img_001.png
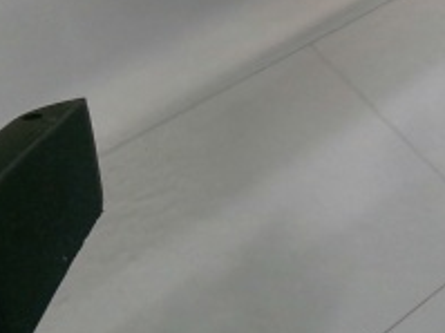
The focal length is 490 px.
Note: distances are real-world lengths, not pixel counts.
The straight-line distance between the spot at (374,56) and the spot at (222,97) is 56 millimeters.
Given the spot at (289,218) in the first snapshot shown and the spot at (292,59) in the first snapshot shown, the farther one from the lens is the spot at (292,59) in the first snapshot shown.
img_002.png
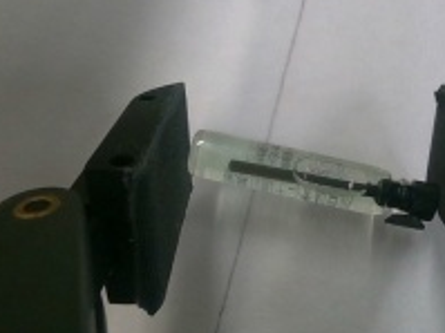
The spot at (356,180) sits 91 millimeters from the camera.
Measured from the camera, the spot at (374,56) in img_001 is 168 millimeters away.
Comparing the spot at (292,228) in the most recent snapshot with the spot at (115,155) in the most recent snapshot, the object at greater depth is the spot at (292,228) in the most recent snapshot.
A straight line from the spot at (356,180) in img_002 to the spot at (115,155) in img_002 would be 44 millimeters long.
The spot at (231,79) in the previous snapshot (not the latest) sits 170 millimeters from the camera.
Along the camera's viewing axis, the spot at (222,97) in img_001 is 167 millimeters out.
